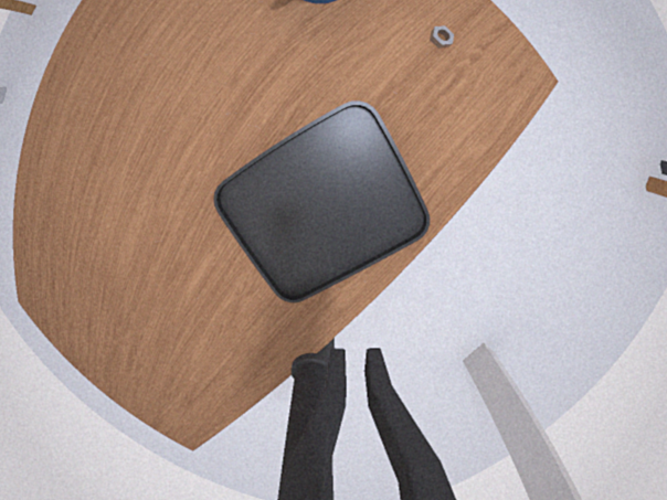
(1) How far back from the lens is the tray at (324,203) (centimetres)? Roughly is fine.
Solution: The depth of the tray at (324,203) is 38 cm.
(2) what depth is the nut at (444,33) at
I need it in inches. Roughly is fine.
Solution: From where the picture was taken, the nut at (444,33) is about 11 in away.
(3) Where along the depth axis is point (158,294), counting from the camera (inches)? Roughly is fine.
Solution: The camera is separated from point (158,294) by 18 in.
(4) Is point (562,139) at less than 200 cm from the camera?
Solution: Yes.
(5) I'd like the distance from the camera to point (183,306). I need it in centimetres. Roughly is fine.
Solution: Seen from the camera, point (183,306) lies at a depth of 45 cm.
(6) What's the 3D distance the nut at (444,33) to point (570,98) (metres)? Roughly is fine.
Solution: Measured in 3D, the distance from the nut at (444,33) to point (570,98) is 1.56 m.
